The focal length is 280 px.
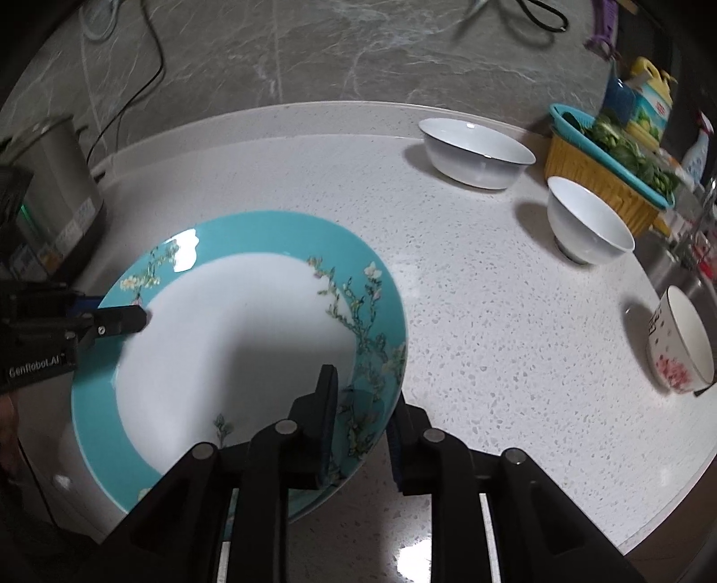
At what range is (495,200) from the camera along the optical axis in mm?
296

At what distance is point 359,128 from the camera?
1.310 feet

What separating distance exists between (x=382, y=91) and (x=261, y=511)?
517mm

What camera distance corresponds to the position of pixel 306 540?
108mm

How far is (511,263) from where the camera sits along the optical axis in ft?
0.747

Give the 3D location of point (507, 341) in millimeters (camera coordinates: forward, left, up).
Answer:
(180, -109, -21)

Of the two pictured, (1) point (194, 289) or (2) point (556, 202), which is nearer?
(1) point (194, 289)

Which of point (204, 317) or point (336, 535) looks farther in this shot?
point (204, 317)

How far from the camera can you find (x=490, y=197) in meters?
0.300

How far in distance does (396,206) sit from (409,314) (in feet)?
0.454

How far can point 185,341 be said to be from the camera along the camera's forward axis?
16.0 cm

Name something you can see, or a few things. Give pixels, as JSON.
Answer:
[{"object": "white bowls", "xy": [477, 152]}]

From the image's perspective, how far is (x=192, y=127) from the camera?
374 millimetres

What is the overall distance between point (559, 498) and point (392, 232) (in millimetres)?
238

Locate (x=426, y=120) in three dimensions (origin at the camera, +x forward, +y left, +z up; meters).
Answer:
(0.306, -0.095, 0.268)

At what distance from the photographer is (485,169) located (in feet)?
0.859

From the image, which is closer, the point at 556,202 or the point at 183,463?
the point at 183,463
